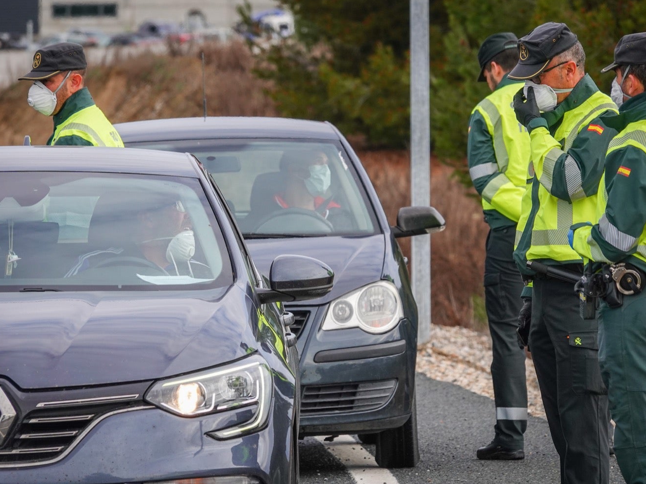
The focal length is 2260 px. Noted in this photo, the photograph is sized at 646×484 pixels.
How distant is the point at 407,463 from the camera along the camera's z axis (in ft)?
39.7

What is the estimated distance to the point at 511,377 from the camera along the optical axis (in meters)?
12.5

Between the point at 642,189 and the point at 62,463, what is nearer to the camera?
the point at 62,463

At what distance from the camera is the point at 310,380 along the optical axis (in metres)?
11.1

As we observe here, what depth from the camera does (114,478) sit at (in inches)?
248

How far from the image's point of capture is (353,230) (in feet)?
42.3

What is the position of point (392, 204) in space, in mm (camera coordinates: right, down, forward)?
(952, -517, 31151)

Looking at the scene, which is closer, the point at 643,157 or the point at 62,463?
the point at 62,463

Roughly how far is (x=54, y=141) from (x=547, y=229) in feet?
12.7

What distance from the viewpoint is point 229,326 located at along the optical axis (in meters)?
7.27

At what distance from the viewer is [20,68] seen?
70.1 m

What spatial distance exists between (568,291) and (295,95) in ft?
115

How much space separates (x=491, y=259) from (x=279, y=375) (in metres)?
5.36

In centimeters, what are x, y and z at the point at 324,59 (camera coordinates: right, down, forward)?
(4, -376, 4661)

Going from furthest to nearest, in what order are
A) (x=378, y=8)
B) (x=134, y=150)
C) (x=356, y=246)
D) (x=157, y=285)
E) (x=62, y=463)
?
(x=378, y=8), (x=356, y=246), (x=134, y=150), (x=157, y=285), (x=62, y=463)

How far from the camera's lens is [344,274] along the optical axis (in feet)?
38.4

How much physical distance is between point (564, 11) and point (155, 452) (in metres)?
16.9

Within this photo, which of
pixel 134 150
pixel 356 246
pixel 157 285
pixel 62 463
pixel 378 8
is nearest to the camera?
pixel 62 463

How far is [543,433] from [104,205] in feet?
18.4

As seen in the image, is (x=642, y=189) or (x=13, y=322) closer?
(x=13, y=322)

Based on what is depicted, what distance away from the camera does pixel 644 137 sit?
8447 millimetres

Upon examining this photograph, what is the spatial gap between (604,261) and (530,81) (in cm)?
133

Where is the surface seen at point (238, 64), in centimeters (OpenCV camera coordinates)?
(-289, -605, 7706)
